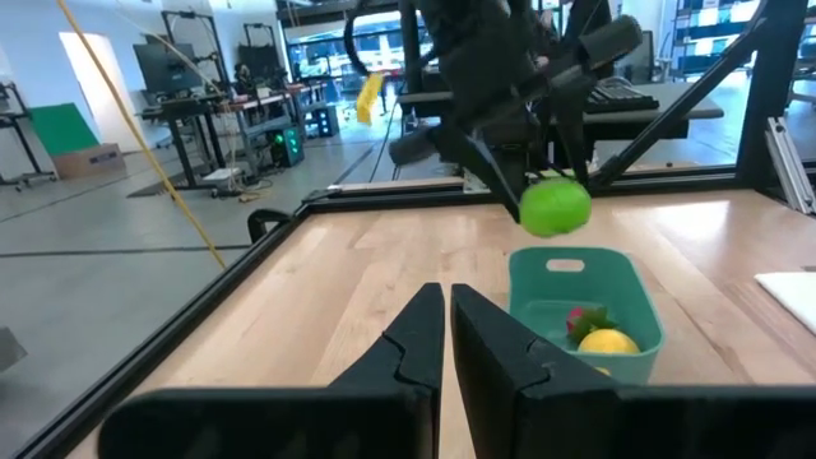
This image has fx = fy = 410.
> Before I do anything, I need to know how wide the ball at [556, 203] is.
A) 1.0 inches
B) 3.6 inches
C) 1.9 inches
C
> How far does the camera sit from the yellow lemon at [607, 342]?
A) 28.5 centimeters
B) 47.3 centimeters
A
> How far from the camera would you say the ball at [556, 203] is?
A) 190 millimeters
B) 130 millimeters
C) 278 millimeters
C
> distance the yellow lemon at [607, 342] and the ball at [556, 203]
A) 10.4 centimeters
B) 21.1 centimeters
A
